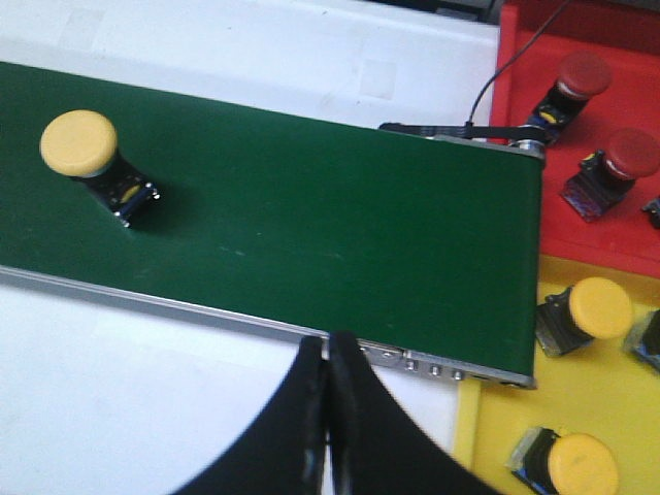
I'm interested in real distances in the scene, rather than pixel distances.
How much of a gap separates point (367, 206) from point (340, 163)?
0.120 feet

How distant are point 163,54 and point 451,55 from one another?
265 mm

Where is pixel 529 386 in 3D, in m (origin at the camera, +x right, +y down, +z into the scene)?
(0.119, 0.088, 0.300)

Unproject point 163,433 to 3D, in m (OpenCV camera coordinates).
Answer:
(-0.112, 0.136, 0.351)

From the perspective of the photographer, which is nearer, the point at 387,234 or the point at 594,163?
the point at 387,234

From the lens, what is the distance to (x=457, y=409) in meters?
0.333

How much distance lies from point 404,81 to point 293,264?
22.9 cm

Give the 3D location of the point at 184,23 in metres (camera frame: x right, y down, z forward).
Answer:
(-0.134, -0.200, 0.482)

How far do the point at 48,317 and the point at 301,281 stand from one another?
0.660 feet

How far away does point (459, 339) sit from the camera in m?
0.306

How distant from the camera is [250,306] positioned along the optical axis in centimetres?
31.1

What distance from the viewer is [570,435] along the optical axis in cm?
28.4

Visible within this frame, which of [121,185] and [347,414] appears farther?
[121,185]

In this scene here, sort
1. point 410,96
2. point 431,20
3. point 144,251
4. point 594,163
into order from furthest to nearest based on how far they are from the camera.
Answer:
point 431,20, point 410,96, point 594,163, point 144,251

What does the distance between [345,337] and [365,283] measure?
20.6 centimetres

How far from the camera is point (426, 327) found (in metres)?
0.309

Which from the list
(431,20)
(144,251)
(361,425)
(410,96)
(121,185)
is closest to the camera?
(361,425)

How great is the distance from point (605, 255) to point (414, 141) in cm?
16.2

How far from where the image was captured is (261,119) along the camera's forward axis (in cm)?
35.8

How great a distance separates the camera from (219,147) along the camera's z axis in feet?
1.146

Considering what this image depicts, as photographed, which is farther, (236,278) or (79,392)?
(79,392)

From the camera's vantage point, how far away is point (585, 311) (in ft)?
1.004

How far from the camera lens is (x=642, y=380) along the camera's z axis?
14.39 inches
